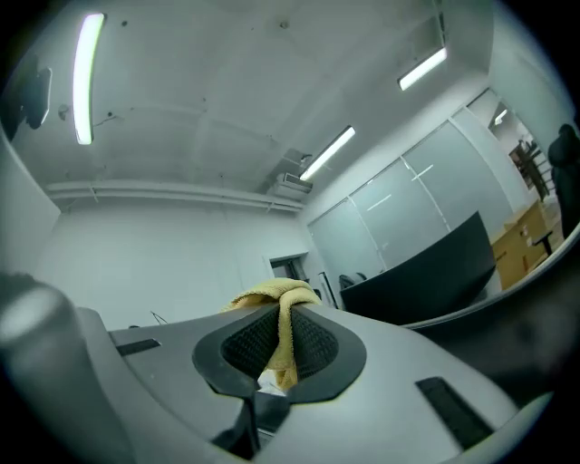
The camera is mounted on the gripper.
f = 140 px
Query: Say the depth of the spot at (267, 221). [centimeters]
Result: About 291.6 cm
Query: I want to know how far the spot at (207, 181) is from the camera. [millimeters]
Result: About 2413 mm
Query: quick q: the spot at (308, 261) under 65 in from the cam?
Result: No
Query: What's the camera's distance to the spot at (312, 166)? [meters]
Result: About 2.137 m
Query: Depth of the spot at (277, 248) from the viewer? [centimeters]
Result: About 272.1 cm
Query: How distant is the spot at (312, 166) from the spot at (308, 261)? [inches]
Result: About 83.6 in
